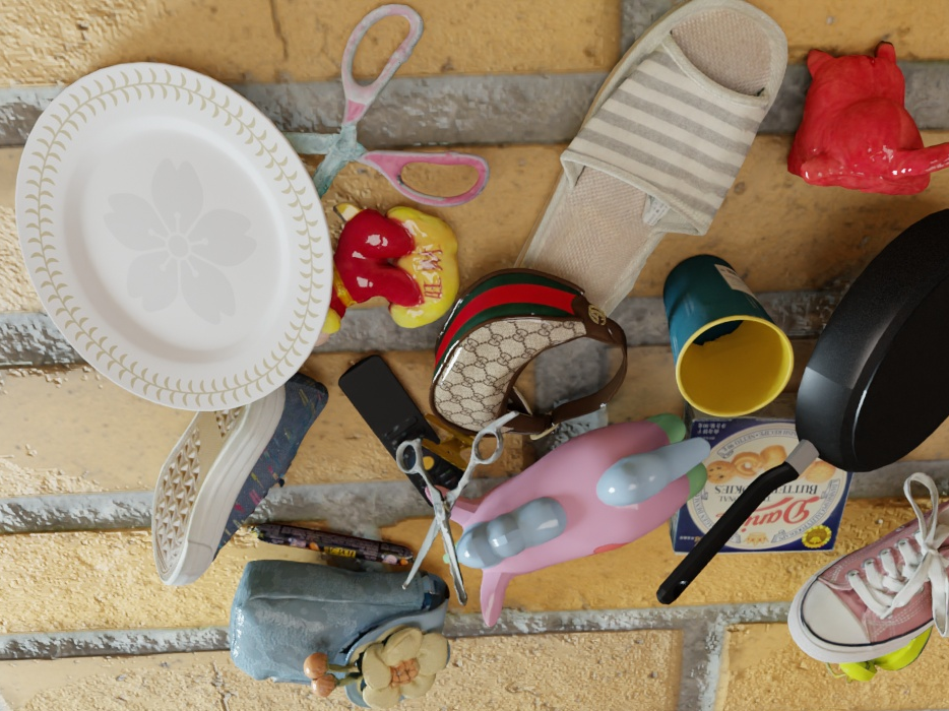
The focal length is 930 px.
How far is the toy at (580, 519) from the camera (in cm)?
72.0
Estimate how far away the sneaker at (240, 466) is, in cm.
75.9
